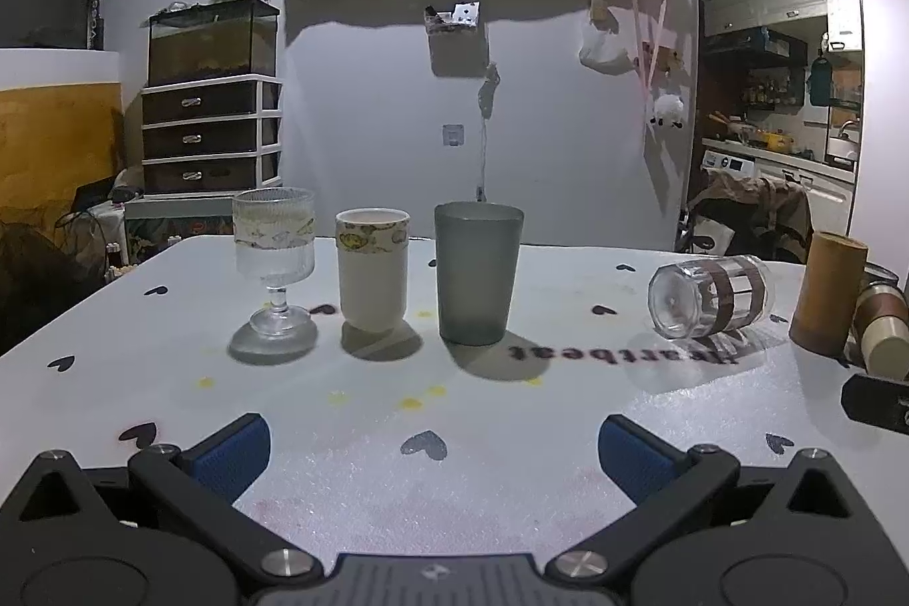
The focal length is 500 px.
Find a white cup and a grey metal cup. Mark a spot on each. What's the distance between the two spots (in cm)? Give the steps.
White cup: at (374, 235), depth ≈ 39.4 cm
Grey metal cup: at (477, 238), depth ≈ 38.3 cm
Offset in the image plane ≈ 8.1 cm
Depth offset = 39.4 − 38.3 = 1.1 cm
Total distance = √(offset in the image plane² + depth offset²) = √(8.1² + 1.1²) = 8.2 cm
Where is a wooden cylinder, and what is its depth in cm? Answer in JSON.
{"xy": [829, 292], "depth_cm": 38.2}
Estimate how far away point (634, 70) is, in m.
1.12
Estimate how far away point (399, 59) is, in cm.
116.0
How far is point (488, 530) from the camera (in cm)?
23.1
